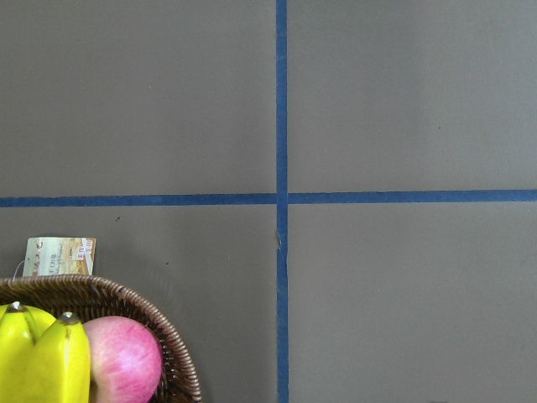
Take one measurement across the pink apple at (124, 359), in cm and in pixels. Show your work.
True span ≈ 5.5 cm
Edge pixels: (91, 364), (161, 354)
Span in pixels = √((161 − 91)² + (364 − 354)²) = 71 px
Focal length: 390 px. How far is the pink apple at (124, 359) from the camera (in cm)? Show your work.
Depth = focal length × true span / span in pixels = 390 × 5.5 / 71 = 30.2 cm
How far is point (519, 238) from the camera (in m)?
0.334
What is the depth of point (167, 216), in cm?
37.1
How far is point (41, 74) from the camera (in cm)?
39.1
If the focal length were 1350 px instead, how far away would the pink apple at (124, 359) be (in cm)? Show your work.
Depth = focal length × true span / span in pixels = 1350 × 5.5 / 71 = 104.6 cm
